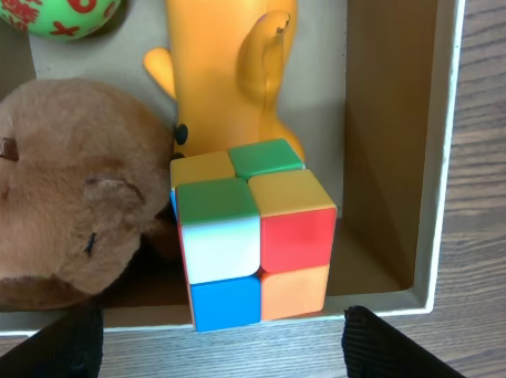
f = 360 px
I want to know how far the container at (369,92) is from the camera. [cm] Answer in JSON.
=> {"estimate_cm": 17.9}
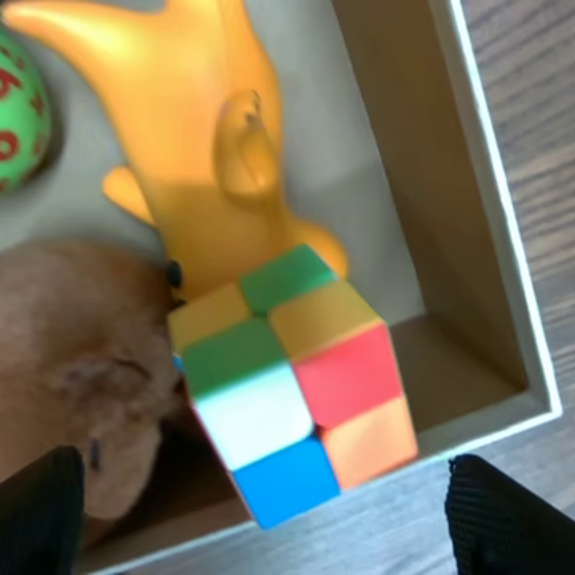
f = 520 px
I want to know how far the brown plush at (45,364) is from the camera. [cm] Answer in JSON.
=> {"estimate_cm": 14.1}
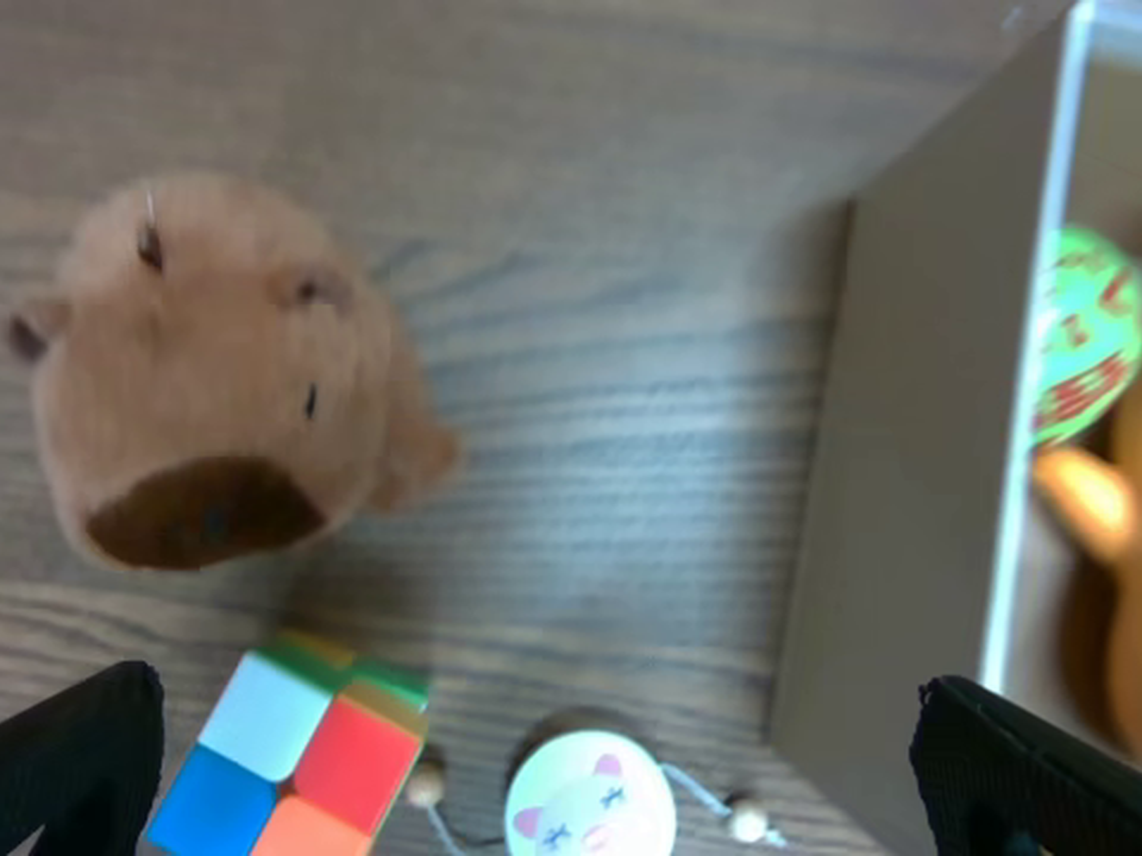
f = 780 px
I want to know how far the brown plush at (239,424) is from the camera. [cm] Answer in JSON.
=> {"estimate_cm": 14.1}
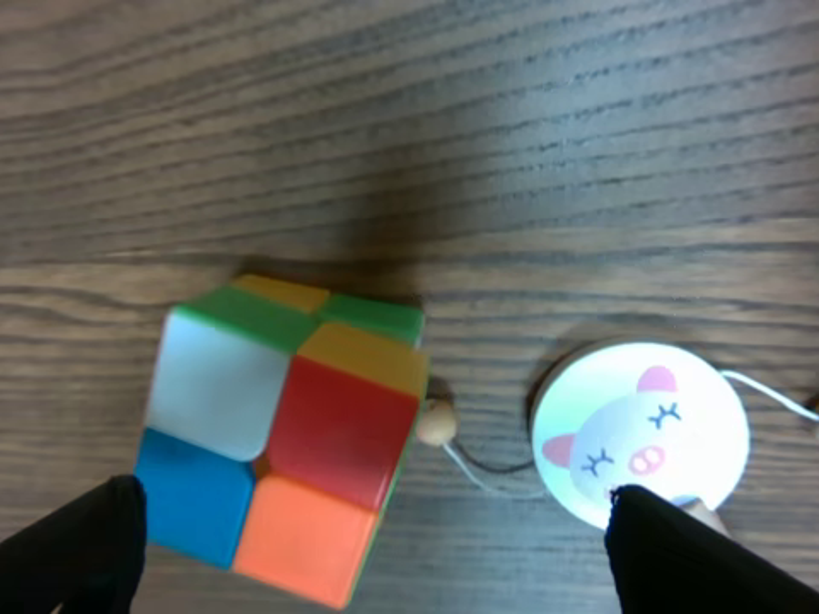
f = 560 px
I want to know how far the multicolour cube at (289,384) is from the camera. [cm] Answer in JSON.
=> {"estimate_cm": 10.0}
